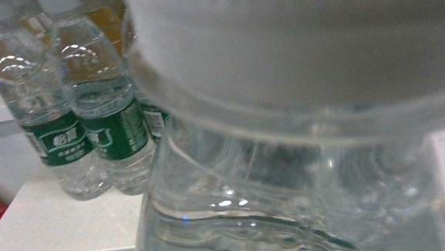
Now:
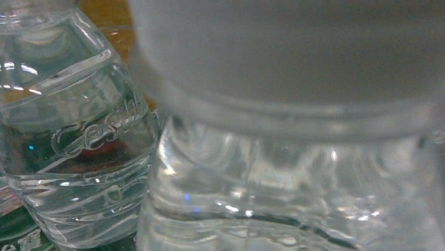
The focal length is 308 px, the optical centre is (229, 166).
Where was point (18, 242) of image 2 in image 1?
[66, 133]
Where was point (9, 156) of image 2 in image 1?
[66, 77]
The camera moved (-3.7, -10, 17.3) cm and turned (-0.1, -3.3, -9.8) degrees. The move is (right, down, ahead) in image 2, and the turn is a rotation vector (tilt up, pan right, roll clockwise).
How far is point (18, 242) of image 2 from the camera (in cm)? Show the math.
Same point in image 1: (66, 133)
Lens distortion: small
With the camera's turn undone = (66, 133) rotated by (0.1, 3.3, 9.8) degrees = (96, 108)
Parallax in y = 108 - 242 = -134 px
Pixels from centre = 108 - 166 = -58 px
Depth = (focal length * move down - pixels from centre * move ahead) / parallax = (308 * (-10) - (-58) * 17.3) / (-134) = (-3080 - (-1003.4)) / (-134) = -2076.6 / (-134) = 15.5 cm
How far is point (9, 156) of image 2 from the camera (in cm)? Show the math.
Same point in image 1: (66, 77)
Lens distortion: small
With the camera's turn undone = (66, 77) rotated by (0.1, 3.3, 9.8) degrees = (105, 55)
Parallax in y = 55 - 156 = -101 px
Pixels from centre = 55 - 166 = -111 px
Depth = (focal length * move down - pixels from centre * move ahead) / parallax = (308 * (-10) - (-111) * 17.3) / (-101) = (-3080 - (-1920.3)) / (-101) = -1159.7 / (-101) = 11.5 cm
